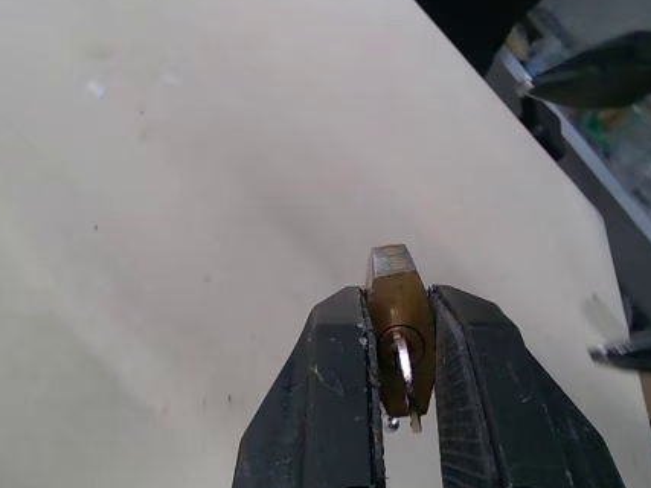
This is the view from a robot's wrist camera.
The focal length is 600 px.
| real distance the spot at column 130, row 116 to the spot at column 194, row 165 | 2.4 cm |
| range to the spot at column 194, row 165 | 19.0 cm |
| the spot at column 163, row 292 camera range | 15.1 cm |
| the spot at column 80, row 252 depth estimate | 14.1 cm |
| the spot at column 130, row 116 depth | 18.3 cm |
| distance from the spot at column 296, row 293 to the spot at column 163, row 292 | 4.7 cm |
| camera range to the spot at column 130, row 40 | 20.7 cm |
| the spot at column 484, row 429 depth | 6.4 cm |
